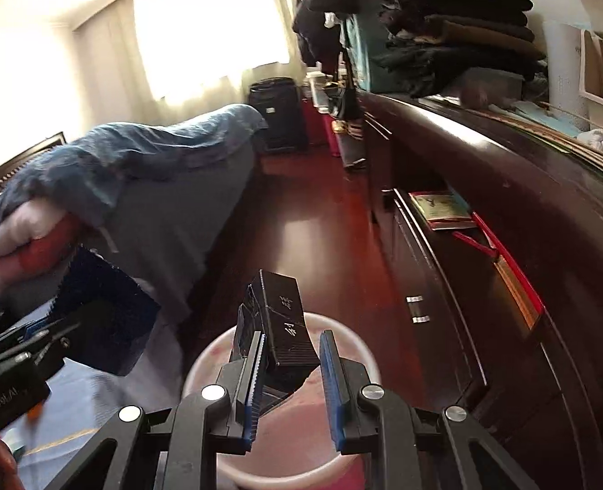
Please report the distance between the lens and the point at pixel (104, 315).
Answer: 12.5 cm
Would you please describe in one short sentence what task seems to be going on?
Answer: A gripper seems to be moving a small black item into or out of a round basin.
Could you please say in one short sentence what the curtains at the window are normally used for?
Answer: They are normally used to block light and give privacy.
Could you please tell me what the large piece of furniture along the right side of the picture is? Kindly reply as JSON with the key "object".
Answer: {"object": "dark wooden dresser"}
Distance of pixel (181, 215) from camera < 40 cm?
Answer: no
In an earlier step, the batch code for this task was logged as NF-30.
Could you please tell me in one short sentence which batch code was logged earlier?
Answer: The batch code logged earlier was NF-30.
